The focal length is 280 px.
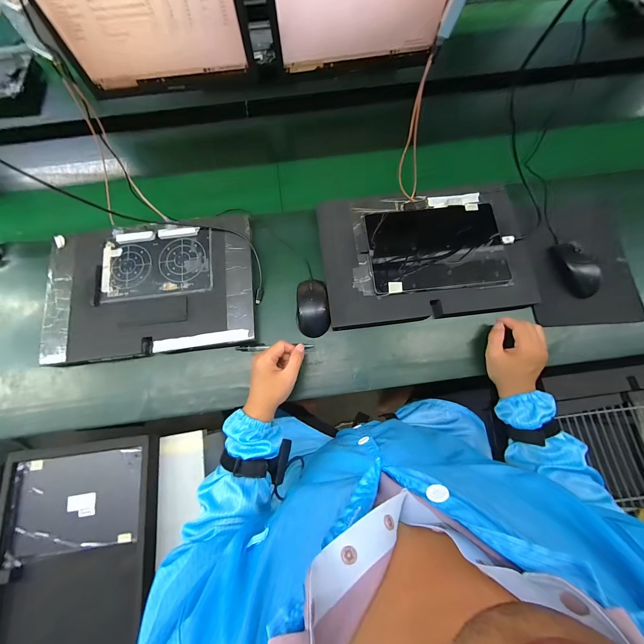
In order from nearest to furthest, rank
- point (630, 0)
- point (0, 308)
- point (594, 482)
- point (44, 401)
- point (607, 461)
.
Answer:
point (594, 482), point (44, 401), point (0, 308), point (607, 461), point (630, 0)

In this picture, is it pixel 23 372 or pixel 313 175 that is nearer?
pixel 23 372

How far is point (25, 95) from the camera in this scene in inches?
27.60

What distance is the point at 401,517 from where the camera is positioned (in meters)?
0.251

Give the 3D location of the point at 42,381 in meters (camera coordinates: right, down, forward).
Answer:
(-0.509, 0.108, 0.502)

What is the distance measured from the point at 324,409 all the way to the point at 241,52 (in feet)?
3.388

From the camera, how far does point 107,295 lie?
0.514 metres

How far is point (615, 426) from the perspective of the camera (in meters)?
0.637

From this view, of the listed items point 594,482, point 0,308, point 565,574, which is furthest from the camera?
point 0,308

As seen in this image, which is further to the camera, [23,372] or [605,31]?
[605,31]

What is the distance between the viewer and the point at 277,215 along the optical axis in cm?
57.6

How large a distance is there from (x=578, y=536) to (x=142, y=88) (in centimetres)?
100.9

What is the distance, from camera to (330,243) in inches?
21.28

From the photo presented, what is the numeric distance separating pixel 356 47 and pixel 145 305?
0.723 m

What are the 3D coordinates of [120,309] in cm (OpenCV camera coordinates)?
(-37.4, -2.4, 51.2)

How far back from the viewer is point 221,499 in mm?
396

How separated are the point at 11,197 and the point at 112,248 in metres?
0.423

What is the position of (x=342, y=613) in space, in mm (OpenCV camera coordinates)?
(13, 185, 175)

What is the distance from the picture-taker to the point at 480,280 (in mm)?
512

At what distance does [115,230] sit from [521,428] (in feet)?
2.638

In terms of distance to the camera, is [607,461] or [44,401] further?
[607,461]

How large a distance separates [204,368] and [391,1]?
816 millimetres

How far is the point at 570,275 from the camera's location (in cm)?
52.3
